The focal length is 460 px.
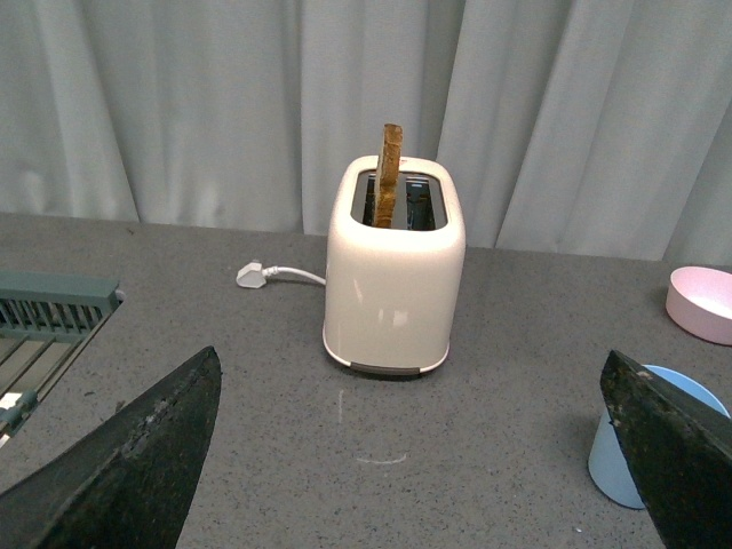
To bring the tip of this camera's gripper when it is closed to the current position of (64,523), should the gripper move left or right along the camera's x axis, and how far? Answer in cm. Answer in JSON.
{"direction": "left", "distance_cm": 4.8}

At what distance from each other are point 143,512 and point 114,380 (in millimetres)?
453

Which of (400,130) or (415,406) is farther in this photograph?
(415,406)

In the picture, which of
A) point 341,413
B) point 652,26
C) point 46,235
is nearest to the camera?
point 341,413

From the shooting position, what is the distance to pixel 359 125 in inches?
25.02

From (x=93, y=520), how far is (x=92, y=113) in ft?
2.41

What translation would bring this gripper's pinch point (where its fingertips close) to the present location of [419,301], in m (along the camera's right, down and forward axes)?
(0.039, 0.000, 0.318)

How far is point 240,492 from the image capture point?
0.37 meters

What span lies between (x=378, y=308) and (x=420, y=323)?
44 mm

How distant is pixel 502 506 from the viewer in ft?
1.22

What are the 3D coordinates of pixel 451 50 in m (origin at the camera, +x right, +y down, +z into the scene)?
(0.112, -0.299, 0.589)

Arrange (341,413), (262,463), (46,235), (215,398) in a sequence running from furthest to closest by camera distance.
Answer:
(46,235) > (341,413) > (262,463) > (215,398)

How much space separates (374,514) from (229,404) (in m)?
0.17

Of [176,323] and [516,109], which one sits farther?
[516,109]

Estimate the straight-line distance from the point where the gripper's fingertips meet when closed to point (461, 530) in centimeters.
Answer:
31.3

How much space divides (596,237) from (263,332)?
52.1cm

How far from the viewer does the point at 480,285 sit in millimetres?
639

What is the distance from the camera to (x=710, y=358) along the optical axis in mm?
532

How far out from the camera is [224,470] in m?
0.38

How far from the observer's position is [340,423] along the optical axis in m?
0.43

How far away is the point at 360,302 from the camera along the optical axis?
1.399ft

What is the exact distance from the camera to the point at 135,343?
0.51 meters

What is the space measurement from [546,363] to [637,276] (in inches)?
11.13

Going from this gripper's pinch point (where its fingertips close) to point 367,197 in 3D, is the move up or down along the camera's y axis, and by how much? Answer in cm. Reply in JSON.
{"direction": "up", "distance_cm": 10.7}

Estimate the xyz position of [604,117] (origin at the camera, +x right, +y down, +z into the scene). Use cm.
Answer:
(31.8, -21.8, 60.2)

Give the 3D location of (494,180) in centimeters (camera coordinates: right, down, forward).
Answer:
(19.0, -14.8, 66.8)

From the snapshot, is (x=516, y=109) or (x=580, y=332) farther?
(x=516, y=109)
